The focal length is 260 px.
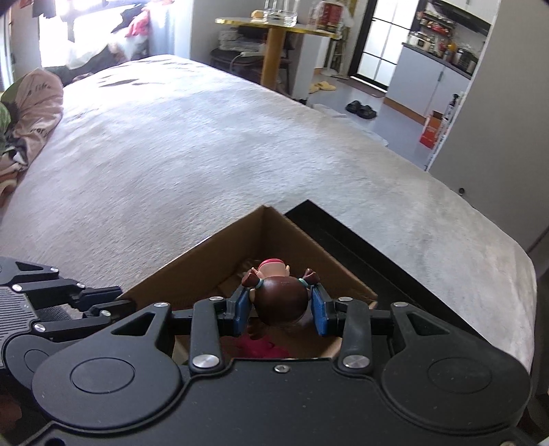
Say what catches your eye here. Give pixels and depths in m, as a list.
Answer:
- cardboard box (219, 268): 0.258 m
- doll (280, 302): 0.115 m

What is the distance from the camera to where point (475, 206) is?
119.5 centimetres

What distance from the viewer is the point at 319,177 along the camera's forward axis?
0.474 meters

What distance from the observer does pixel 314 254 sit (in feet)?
0.772

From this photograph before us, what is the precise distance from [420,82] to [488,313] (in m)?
2.370

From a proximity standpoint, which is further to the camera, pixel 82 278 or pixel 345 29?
pixel 345 29

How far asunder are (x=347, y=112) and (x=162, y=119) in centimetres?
164.1

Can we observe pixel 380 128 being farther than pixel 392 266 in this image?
Yes

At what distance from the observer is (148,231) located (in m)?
0.323

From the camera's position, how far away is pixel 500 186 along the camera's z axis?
3.360ft

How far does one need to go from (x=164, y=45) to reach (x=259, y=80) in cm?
102.0

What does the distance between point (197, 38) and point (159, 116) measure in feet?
3.686

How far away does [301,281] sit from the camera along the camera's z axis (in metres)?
0.123

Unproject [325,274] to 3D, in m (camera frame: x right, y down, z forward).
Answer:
(0.041, 0.046, 0.234)

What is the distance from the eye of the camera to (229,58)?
123.3 cm

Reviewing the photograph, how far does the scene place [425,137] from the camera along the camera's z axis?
1708mm

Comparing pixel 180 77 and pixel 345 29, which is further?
pixel 345 29

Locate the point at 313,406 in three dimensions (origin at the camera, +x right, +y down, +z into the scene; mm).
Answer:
(6, 37, 42)
